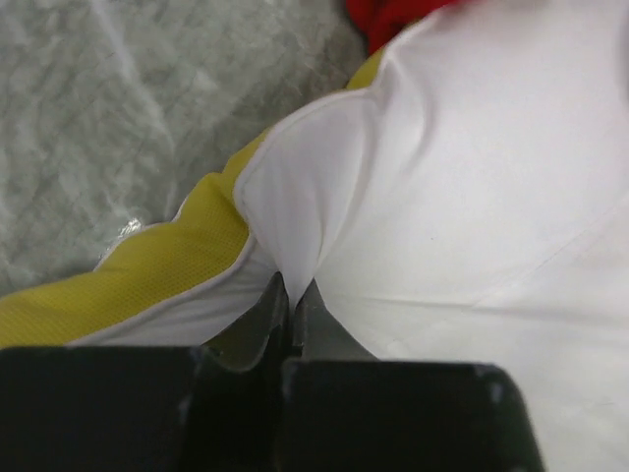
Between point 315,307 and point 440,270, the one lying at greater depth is point 440,270.
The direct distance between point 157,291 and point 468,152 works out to 136 millimetres.
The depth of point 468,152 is 150 millimetres.
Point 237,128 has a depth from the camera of 184 millimetres.
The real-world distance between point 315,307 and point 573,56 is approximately 146 millimetres.
